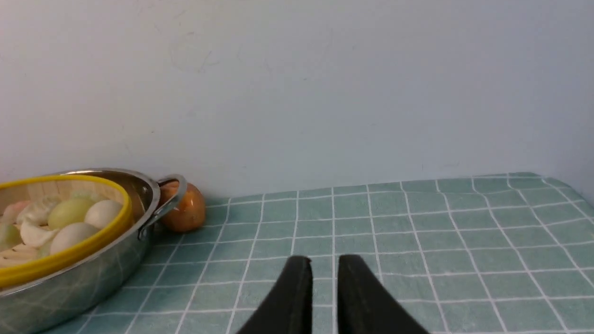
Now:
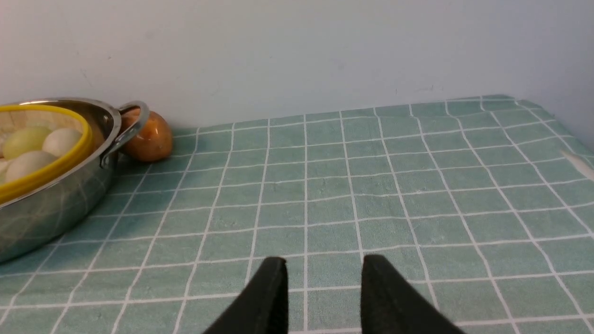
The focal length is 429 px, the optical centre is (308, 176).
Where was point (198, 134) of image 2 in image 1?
[230, 205]
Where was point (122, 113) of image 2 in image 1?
[161, 185]
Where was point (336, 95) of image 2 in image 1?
[363, 170]
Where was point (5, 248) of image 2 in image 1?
[43, 319]
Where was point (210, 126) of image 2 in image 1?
[241, 197]
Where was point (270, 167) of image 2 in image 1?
[298, 240]
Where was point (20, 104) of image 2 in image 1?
[65, 174]
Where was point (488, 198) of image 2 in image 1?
[519, 282]
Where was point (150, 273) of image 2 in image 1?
out of view
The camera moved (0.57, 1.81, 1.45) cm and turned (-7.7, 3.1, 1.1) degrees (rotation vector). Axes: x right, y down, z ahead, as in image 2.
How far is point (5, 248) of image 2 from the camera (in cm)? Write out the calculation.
Same point in image 1: (43, 319)
Lens distortion: small
Corrected for the turn = (43, 319) rotated by (7.7, -3.1, -1.1) degrees = (22, 266)
Disparity in y = 266 − 248 = 18 px
Pixels from centre = 266 − 176 = 90 px
Depth = (focal length × move down − pixels from centre × move ahead) ÷ disparity = (429 × 1.81 − 90 × 1.45) ÷ 18 = (776.49 − 130.5) ÷ 18 = 645.99 ÷ 18 = 35.9 cm
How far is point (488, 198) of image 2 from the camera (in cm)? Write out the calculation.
Same point in image 1: (519, 282)
Lens distortion: small
Corrected for the turn = (519, 282) rotated by (7.7, -3.1, -1.1) degrees = (488, 217)
Disparity in y = 217 − 198 = 19 px
Pixels from centre = 217 − 176 = 41 px
Depth = (focal length × move down − pixels from centre × move ahead) ÷ disparity = (429 × 1.81 − 41 × 1.45) ÷ 19 = (776.49 − 59.45) ÷ 19 = 717.04 ÷ 19 = 37.7 cm
